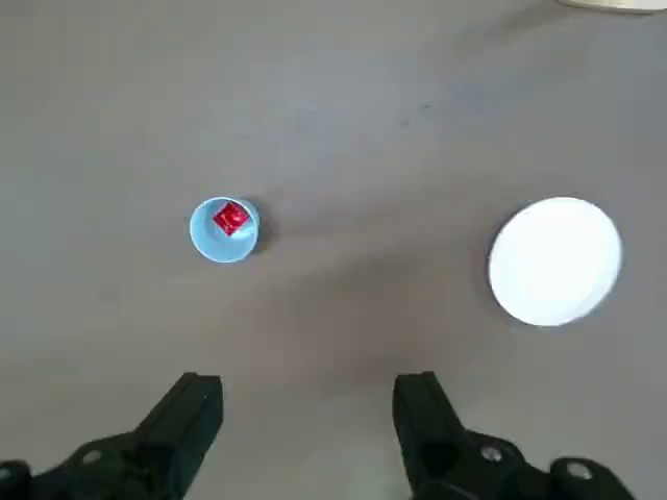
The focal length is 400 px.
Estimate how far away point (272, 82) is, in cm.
50.2
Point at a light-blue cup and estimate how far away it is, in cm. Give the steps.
Pixel: (223, 249)
Edge pixels: (225, 197), (225, 263)
Span in pixels = 263 - 197 = 66 px
Real span ≈ 7.8 cm
Depth = focal length × real span / span in pixels = 400 × 7.8 / 66 = 47.3 cm
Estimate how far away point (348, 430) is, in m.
0.62
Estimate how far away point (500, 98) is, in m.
0.52
